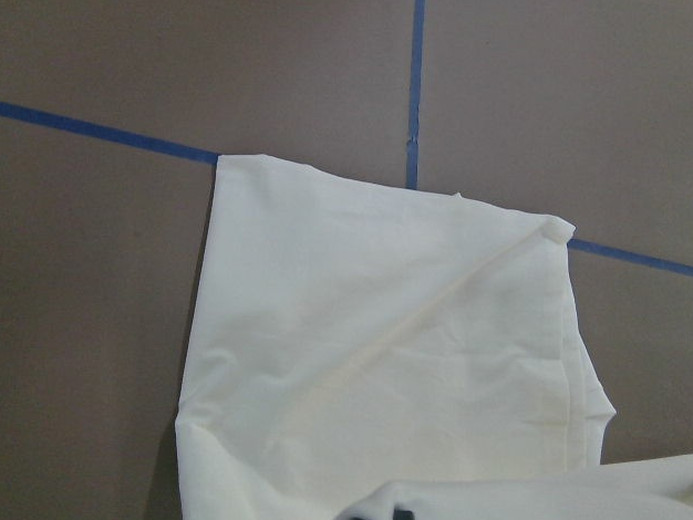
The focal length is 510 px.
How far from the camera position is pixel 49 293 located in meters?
0.322

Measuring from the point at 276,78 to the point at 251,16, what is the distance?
5.8 cm

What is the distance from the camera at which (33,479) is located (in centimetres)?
29.4

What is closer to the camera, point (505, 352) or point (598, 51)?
point (505, 352)

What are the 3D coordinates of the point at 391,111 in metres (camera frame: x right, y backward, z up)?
(0.038, -0.442, 0.128)

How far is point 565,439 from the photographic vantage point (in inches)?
15.91

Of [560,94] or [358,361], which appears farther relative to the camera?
[560,94]

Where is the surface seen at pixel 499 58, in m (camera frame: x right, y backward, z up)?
(0.148, -0.499, 0.195)

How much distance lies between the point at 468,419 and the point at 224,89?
0.313m

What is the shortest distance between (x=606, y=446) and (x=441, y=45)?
0.379 meters

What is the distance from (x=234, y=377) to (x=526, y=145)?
0.335 meters

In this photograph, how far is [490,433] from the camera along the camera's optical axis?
386 millimetres

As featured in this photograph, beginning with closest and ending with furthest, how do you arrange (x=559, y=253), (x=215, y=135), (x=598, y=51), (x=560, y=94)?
(x=215, y=135) < (x=559, y=253) < (x=560, y=94) < (x=598, y=51)

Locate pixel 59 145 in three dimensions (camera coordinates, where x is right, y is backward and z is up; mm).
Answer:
(-194, -348, 77)

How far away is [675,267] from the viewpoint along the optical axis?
1.635 feet

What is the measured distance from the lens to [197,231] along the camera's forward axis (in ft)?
1.188

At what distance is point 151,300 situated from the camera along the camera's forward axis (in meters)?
0.341

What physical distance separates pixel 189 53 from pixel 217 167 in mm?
99

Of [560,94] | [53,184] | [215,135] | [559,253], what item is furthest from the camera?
[560,94]

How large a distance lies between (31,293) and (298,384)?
0.177 m

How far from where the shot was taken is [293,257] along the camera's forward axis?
1.226ft

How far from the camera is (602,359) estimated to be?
0.443 meters

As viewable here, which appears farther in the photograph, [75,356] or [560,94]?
[560,94]
